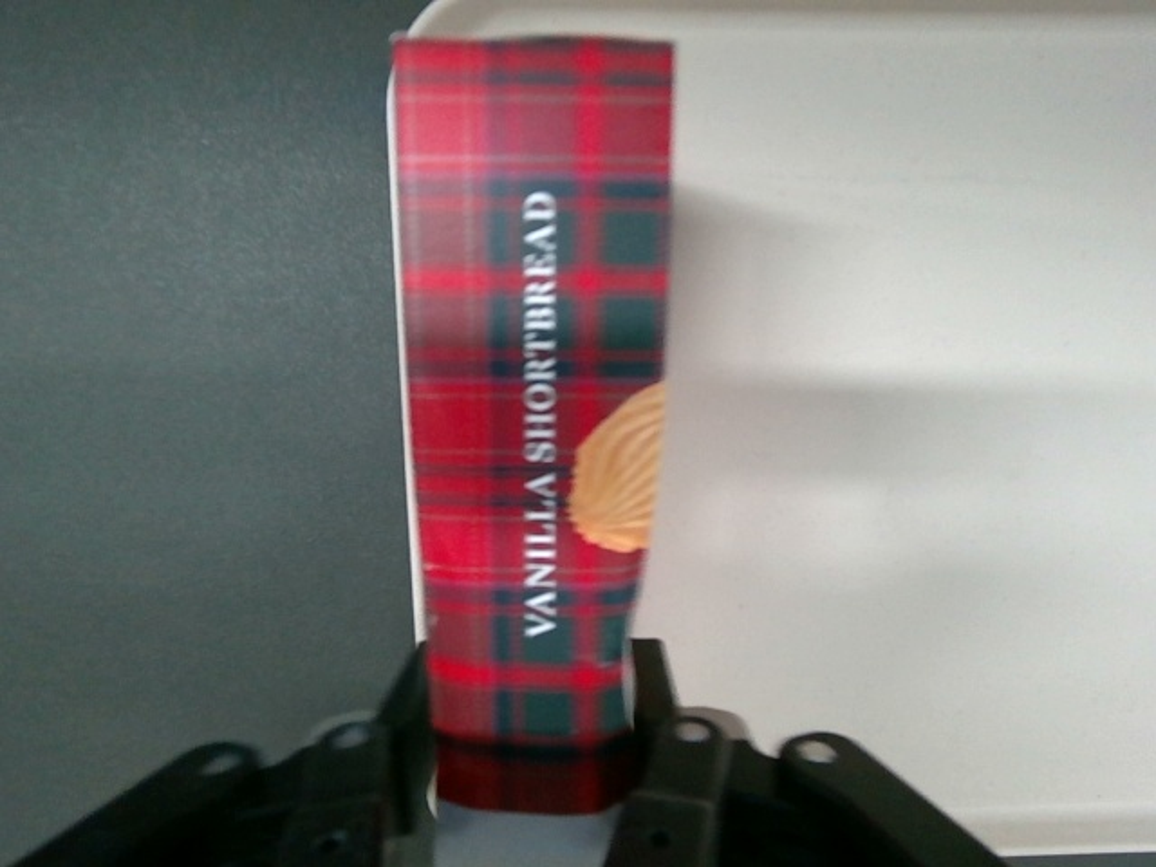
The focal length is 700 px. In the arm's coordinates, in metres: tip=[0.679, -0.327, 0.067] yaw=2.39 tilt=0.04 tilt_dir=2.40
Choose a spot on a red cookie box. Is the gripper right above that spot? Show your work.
Red cookie box: at (533, 416)
Spot straight below the gripper: (531, 667)
Offset right in the image ≈ 0.004 m
Offset up in the image ≈ 0.065 m
Image right, in the arm's axes = (cos(yaw), sin(yaw)) = (cos(2.39), sin(2.39)) = (-0.731, 0.683)
Image up, in the arm's axes = (-sin(yaw), cos(yaw)) = (-0.683, -0.731)
Move = offset right × image right + offset up × image up = 0.004 × (-0.731, 0.683) + 0.065 × (-0.683, -0.731) = (-0.047, -0.045) m
Goal = tip + move = (0.679, -0.327) + (-0.047, -0.045) = (0.632, -0.372) m
Distance to move = √((-0.047)² + (-0.045)²) = 0.065 m
Lined up (within 0.02 m)? 0.065 ≥ 0.02, so no
